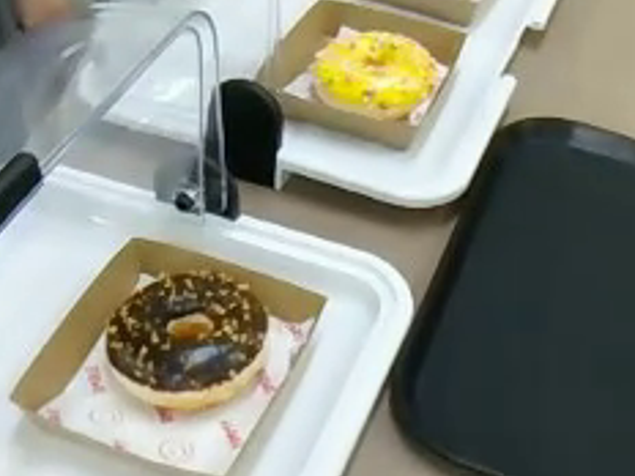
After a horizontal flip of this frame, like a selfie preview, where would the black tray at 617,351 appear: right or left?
left

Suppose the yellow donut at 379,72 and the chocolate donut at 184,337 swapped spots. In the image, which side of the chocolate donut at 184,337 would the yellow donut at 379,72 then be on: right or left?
left

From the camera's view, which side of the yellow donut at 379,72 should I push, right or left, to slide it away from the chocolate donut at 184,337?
left

